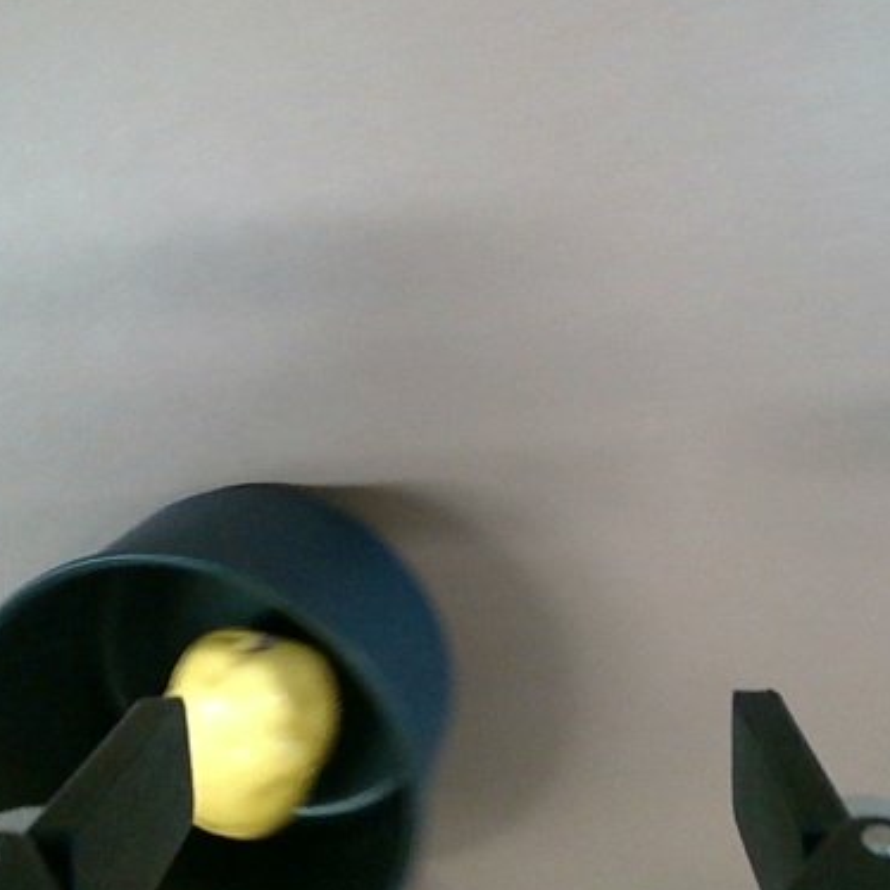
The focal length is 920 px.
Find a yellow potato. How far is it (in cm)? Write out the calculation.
Pixel: (260, 696)
Endpoints: (239, 628), (282, 826)
Size in the image = sqrt((282 - 239)^2 + (826 - 628)^2) = 203 px
Actual size ≈ 7.9 cm
Distance = focal length * actual size / size in the image = 920 * 7.9 / 203 = 35.8 cm
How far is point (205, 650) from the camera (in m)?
0.344
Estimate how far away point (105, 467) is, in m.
0.382
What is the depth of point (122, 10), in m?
0.344
